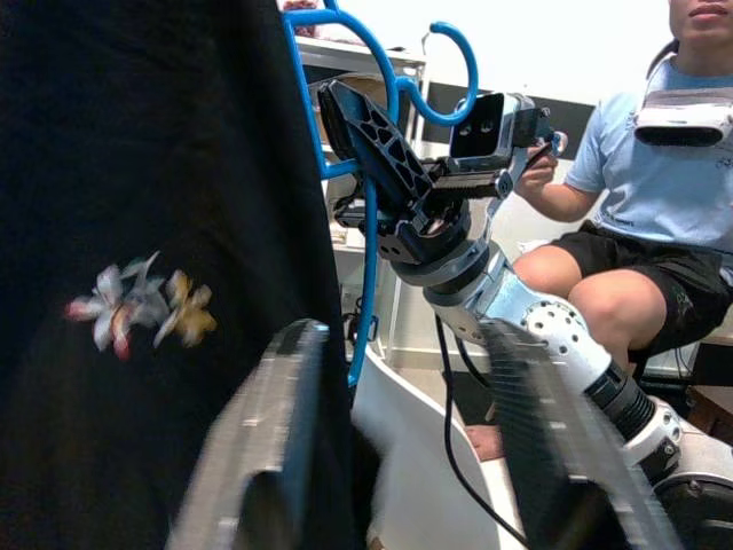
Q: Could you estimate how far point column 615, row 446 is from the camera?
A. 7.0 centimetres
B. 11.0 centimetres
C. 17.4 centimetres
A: A. 7.0 centimetres
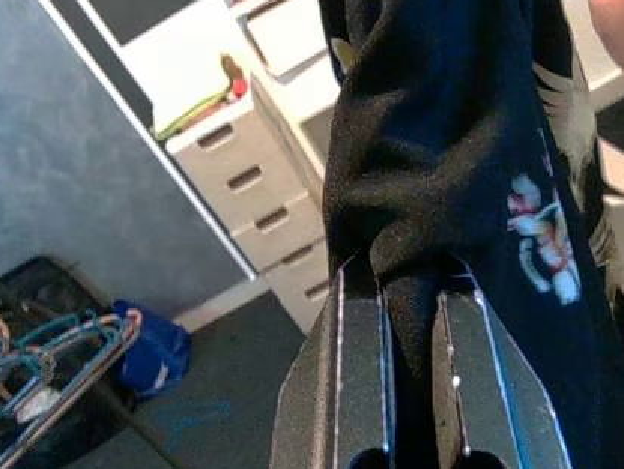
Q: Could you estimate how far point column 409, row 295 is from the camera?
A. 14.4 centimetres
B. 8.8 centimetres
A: B. 8.8 centimetres
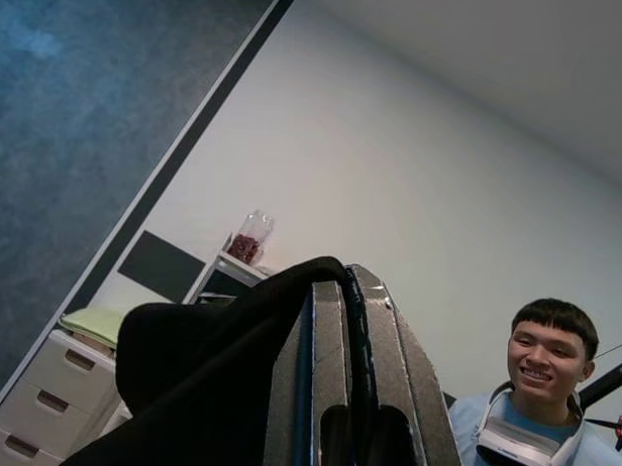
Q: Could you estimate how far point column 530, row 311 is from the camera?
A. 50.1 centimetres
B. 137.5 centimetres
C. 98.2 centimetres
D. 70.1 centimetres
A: C. 98.2 centimetres
